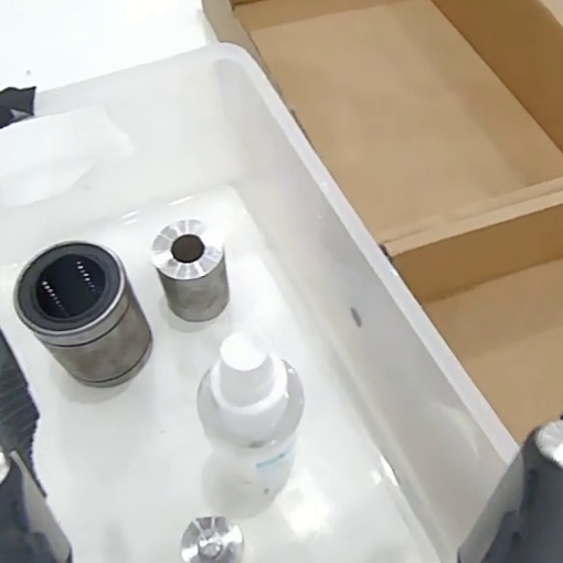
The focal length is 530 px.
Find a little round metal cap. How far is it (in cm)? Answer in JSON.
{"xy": [212, 546], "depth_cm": 20.9}
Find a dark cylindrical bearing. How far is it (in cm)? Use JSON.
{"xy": [84, 326], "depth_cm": 23.3}
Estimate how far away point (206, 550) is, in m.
0.21
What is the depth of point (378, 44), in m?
0.44
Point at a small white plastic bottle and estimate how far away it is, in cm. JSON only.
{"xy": [253, 413], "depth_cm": 17.1}
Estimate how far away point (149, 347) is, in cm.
29.6
